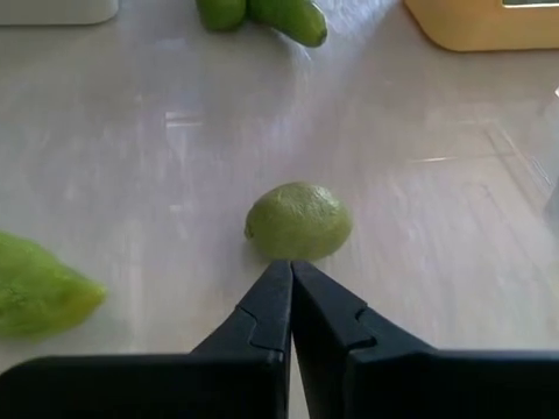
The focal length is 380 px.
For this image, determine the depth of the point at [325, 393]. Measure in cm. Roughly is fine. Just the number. 7
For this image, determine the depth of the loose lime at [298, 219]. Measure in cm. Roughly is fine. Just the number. 20
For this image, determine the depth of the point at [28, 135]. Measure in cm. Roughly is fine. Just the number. 25
